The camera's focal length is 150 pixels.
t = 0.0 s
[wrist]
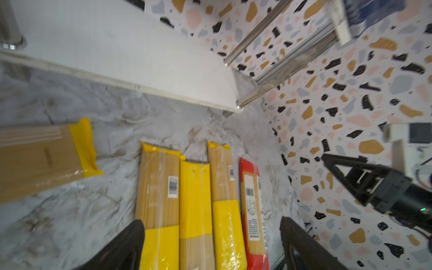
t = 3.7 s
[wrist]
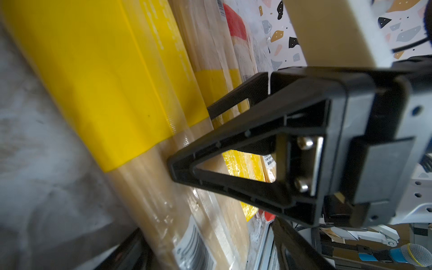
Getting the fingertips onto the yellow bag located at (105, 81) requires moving 0.049 meters to the left, 0.080 meters up and 0.013 meters forward.
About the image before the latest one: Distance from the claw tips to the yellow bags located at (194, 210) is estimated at 0.227 meters.
